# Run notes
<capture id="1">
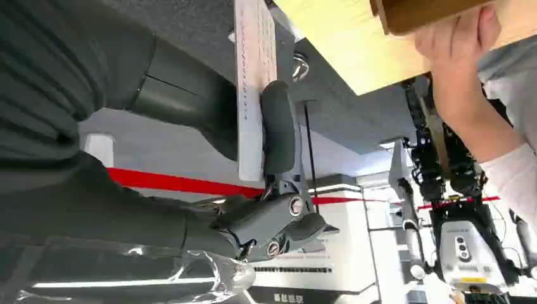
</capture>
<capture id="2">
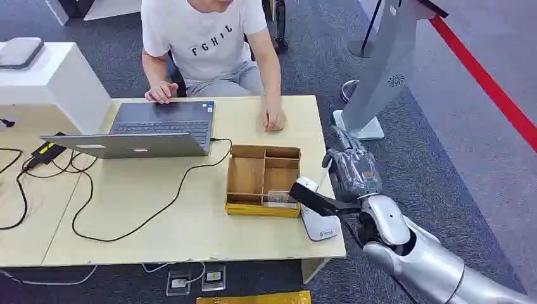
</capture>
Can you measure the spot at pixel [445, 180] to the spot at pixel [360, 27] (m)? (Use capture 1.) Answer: I'd say 1.61 m.
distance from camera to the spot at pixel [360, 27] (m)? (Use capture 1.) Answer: The spot at pixel [360, 27] sits about 0.38 m away.
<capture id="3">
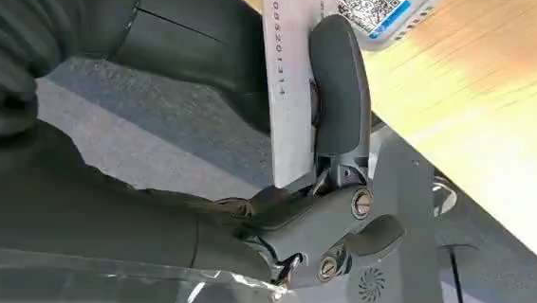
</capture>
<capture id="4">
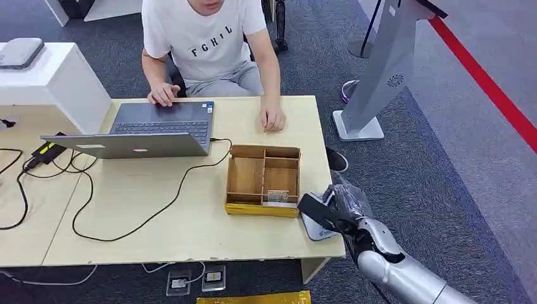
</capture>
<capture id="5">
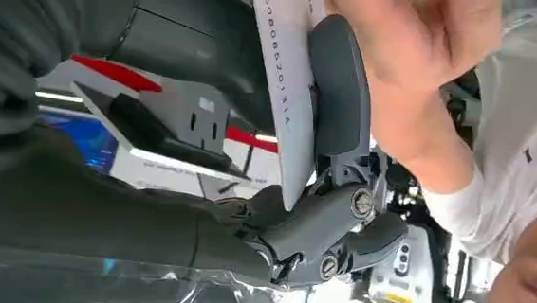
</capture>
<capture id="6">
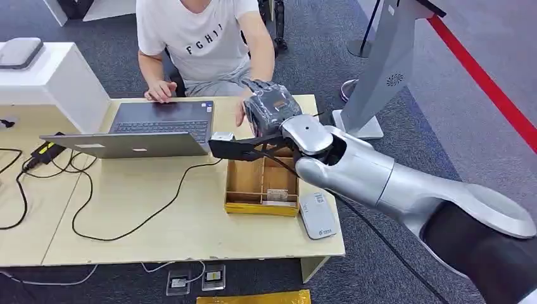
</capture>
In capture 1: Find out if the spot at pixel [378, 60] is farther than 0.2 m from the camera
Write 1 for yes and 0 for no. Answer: 1
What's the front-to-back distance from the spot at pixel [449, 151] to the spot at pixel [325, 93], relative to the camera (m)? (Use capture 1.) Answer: Roughly 0.46 m.
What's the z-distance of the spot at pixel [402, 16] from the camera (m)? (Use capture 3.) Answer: Approximately 0.16 m.
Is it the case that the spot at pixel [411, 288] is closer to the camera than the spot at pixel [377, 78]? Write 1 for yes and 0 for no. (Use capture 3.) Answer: 0
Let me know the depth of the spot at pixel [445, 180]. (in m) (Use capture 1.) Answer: Looks like 1.65 m.
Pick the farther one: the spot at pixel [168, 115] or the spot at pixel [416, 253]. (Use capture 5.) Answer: The spot at pixel [416, 253].
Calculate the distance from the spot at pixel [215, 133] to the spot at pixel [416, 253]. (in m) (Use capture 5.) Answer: Estimated: 0.98 m.
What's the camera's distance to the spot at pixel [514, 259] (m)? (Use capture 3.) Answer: Its depth is about 2.04 m.
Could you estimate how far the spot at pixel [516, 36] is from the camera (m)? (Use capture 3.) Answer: I'd say 0.18 m.
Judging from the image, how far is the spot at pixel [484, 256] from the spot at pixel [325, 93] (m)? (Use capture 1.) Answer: About 1.43 m.
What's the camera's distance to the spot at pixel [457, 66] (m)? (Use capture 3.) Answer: It's roughly 0.20 m from the lens.
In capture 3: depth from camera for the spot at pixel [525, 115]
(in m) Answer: Looks like 0.22 m.
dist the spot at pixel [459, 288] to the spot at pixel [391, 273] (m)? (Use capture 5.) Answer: Straight line: 0.28 m.
